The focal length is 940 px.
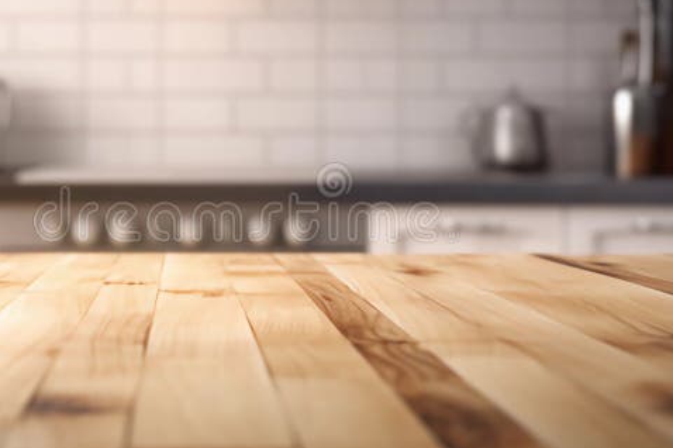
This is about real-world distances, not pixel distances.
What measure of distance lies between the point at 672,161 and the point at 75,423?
2.40 metres

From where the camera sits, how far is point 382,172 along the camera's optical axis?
2.64 metres

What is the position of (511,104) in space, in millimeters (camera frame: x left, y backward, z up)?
(-460, -2526, 315)

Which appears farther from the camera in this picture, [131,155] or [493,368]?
[131,155]

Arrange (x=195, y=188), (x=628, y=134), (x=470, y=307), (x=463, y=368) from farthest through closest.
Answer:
(x=628, y=134) > (x=195, y=188) > (x=470, y=307) > (x=463, y=368)

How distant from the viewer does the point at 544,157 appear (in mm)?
2587

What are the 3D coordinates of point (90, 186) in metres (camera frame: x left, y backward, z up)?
(0.53, -1.99, 0.08)

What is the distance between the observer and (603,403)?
410 mm

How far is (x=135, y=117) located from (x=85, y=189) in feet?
2.26

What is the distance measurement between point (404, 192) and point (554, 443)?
5.67 ft

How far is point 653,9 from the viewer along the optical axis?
249 cm

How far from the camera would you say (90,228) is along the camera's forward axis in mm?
2007

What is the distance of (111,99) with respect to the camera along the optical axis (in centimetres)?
263

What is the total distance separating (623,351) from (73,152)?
7.57 ft

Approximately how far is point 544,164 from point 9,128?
1496 millimetres

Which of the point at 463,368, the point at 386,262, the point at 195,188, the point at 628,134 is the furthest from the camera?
the point at 628,134

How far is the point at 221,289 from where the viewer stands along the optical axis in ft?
2.46

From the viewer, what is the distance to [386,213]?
2.09m

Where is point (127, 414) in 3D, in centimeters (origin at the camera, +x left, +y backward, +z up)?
(8, -38, -8)

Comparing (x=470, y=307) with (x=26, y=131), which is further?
(x=26, y=131)

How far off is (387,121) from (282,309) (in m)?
2.10

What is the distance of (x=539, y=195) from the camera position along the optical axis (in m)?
2.11

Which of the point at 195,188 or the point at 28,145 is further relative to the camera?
the point at 28,145
